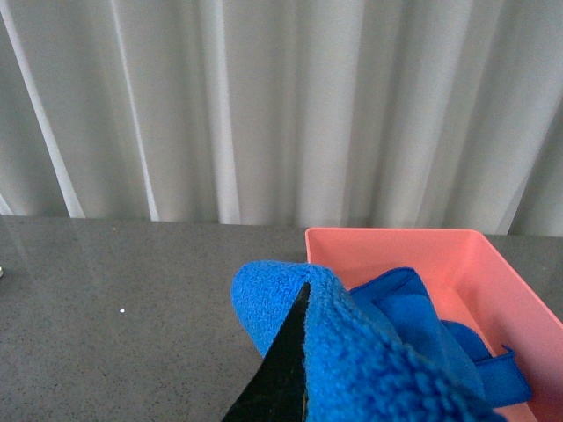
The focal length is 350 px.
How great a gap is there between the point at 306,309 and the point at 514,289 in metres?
0.415

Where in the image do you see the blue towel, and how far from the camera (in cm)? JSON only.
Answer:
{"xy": [386, 342], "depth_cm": 7.0}

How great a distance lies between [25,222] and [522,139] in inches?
36.53

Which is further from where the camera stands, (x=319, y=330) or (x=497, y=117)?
(x=497, y=117)

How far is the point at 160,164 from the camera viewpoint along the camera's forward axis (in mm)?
639

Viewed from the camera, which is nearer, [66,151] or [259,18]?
[259,18]

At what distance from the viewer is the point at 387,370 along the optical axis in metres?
0.062

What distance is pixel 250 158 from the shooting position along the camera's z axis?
0.622 meters

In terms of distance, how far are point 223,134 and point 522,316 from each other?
1.606ft

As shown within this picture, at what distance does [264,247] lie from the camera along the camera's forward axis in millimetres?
631

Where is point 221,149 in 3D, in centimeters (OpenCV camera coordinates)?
(-10.6, -11.5, 61.4)

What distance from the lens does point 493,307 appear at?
17.24 inches

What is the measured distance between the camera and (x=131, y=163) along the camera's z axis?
2.199 feet

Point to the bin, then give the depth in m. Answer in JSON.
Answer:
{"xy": [493, 264], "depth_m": 0.442}

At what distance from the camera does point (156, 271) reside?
565 millimetres

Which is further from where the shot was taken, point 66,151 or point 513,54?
point 66,151

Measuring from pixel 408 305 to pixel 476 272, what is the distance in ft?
0.412

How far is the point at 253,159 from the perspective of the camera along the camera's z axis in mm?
627

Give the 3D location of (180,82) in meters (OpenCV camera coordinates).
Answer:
(-0.169, -0.223, 0.583)
